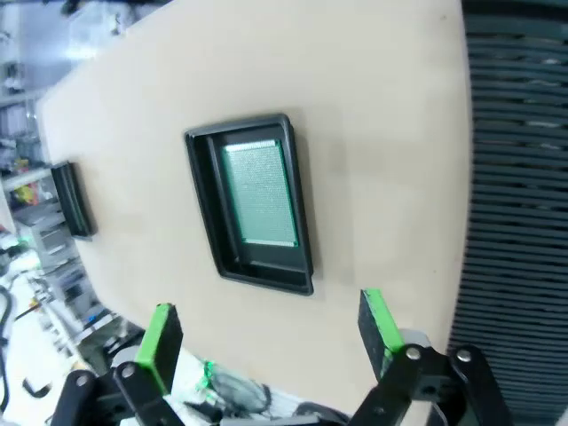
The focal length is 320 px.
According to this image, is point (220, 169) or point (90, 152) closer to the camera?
point (220, 169)

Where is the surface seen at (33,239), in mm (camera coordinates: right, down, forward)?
(-1696, 128, 1684)

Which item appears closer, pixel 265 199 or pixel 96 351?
pixel 265 199

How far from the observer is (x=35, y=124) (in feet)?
9.137

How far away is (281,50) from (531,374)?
0.418m

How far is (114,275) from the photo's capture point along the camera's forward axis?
2.219 feet

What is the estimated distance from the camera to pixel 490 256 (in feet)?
0.764

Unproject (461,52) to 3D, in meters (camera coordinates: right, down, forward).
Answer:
(0.139, -0.132, 0.203)

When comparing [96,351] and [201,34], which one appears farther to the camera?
[96,351]

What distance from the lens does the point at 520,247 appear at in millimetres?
213

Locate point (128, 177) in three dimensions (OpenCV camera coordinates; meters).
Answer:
(-0.261, -0.070, 0.488)

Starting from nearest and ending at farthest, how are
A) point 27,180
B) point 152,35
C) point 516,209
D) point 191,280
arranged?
point 516,209 < point 152,35 < point 191,280 < point 27,180

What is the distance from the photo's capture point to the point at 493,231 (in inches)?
8.83

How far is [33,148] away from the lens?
7.131 ft

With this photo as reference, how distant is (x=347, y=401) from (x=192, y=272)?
1.025 feet

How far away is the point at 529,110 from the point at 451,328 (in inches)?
8.27

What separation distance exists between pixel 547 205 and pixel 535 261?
51 mm

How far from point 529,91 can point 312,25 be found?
0.193 meters

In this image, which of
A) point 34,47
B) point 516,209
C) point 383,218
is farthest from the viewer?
point 34,47

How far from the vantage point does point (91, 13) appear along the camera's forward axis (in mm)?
1487

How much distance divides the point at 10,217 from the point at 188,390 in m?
1.684

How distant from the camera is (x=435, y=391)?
87 millimetres

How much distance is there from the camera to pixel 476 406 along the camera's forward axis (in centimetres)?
6.6
